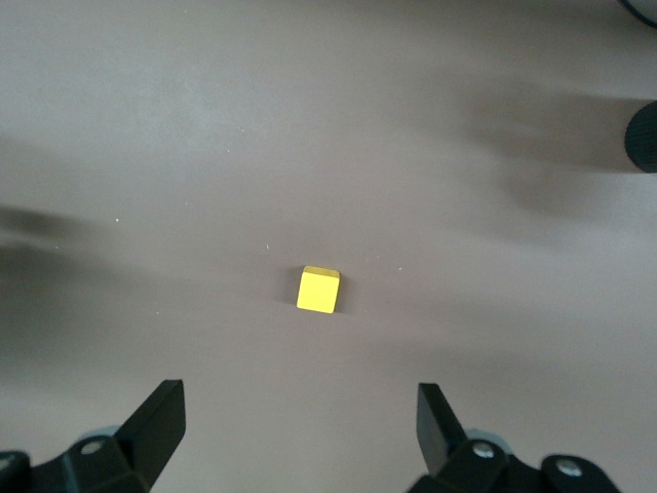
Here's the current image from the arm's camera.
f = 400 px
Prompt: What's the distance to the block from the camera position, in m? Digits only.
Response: 0.527

